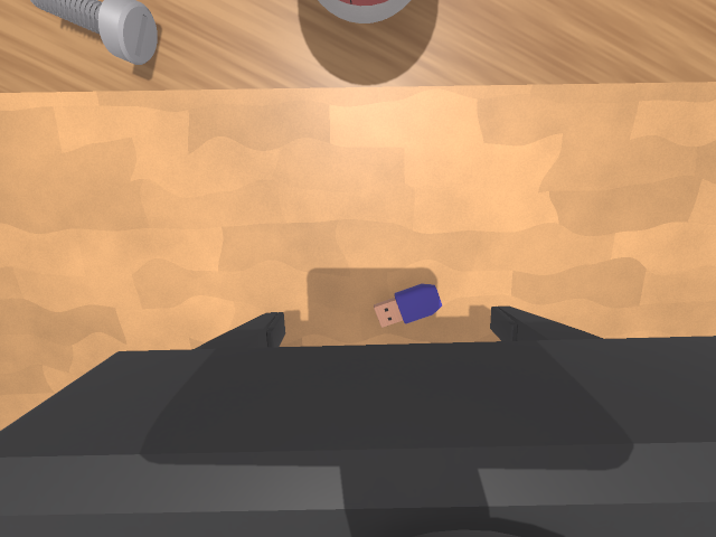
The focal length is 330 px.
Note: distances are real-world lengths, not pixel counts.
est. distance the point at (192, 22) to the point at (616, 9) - 18 centimeters
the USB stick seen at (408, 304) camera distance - 16 centimeters
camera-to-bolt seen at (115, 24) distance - 13 centimeters
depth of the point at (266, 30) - 14 centimeters
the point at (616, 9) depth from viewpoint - 14 centimeters
